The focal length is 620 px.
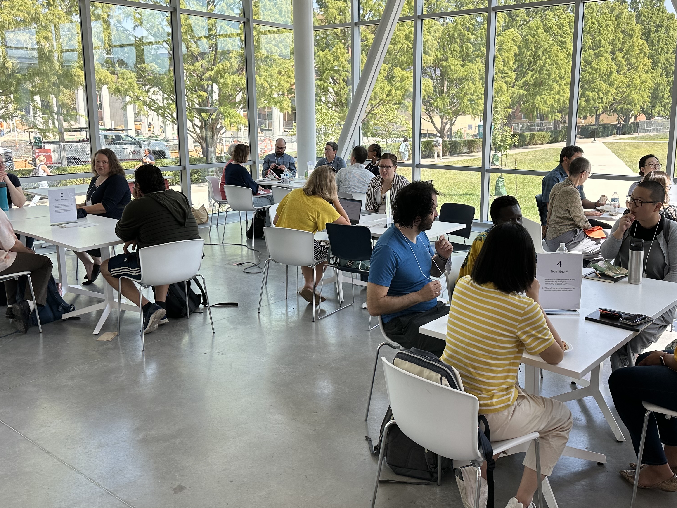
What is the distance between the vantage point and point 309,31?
10.4 meters

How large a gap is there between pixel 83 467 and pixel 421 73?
829 cm

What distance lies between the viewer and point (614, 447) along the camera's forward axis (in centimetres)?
329

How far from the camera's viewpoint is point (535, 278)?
2830mm

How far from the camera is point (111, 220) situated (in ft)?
19.7

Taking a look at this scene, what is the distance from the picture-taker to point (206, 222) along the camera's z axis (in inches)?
396

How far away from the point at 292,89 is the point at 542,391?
8520 mm

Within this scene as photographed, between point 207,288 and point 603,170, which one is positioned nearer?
point 207,288

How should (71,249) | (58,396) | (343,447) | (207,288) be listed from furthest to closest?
(207,288) → (71,249) → (58,396) → (343,447)

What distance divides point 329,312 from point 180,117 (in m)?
5.52

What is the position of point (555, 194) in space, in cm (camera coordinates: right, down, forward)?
(194, -53, 542)

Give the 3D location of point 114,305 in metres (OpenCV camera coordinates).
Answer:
(-1.97, 0.45, 5.67)

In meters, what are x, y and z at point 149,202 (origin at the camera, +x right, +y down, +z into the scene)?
(-1.48, -0.41, 4.99)

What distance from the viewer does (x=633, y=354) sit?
11.8 ft

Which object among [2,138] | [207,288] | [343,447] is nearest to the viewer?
[343,447]

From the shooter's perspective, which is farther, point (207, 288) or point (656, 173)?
point (207, 288)

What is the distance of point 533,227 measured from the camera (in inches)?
211

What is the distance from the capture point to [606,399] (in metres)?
3.92

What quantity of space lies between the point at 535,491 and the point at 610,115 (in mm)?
6804

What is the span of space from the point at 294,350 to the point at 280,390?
0.71 m

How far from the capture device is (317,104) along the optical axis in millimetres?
11335

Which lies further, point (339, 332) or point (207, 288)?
point (207, 288)

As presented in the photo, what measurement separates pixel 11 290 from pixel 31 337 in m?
0.51
